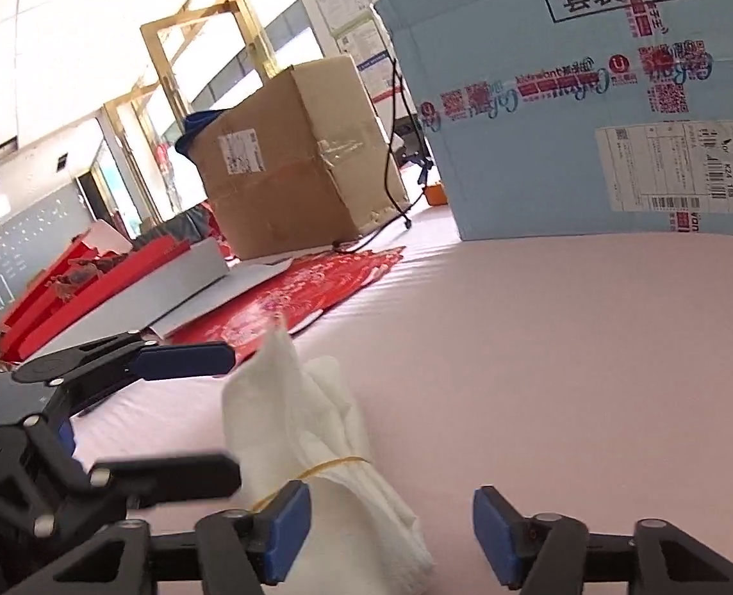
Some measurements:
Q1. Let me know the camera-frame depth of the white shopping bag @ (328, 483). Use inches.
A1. About 5.4 inches from the camera.

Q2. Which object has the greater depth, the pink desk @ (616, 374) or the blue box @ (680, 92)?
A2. That's the blue box.

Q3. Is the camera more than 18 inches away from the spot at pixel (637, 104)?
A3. nope

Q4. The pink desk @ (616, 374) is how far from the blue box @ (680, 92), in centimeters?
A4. Best guess: 23.6 centimeters.

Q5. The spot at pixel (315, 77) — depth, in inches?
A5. 25.4 inches.

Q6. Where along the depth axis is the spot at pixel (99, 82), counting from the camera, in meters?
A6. Roughly 3.764 meters.

